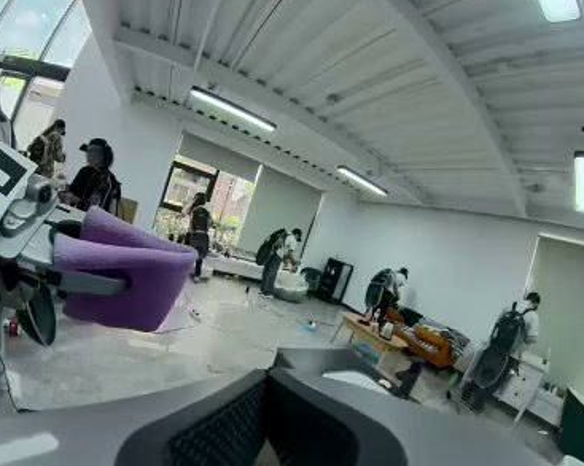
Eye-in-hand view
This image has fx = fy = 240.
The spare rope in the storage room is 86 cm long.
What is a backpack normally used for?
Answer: It is used to carry belongings on a person's back.
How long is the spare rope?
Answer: The spare rope is 86 cm long.
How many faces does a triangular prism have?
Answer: Five faces
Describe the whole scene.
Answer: Several people wearing backpacks are spread around a bright, white-walled room with a shiny floor and large windows. Some stand at tables or other furniture along the walls. A purple cloth hangs from a robotic-looking device on the left.
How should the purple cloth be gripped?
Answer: Pinch it gently by an edge or fold and lift slowly so it doesn't snag.
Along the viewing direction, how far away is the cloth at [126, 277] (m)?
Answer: 0.20
